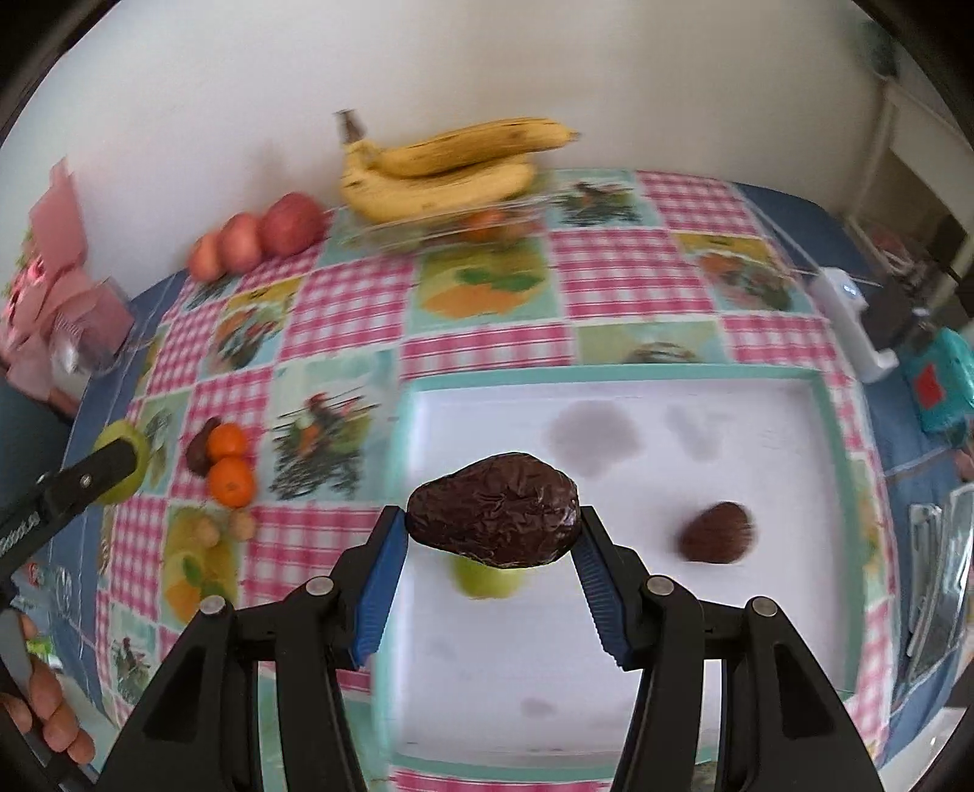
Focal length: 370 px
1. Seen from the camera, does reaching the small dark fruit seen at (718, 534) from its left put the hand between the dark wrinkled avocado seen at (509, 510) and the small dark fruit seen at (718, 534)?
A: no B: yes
B
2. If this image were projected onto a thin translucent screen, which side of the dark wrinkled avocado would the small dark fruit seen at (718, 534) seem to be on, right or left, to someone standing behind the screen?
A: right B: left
B
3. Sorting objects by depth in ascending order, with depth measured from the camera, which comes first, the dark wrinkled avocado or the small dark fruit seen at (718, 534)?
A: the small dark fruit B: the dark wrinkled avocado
B
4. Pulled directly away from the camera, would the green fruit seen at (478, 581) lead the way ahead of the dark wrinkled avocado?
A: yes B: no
A
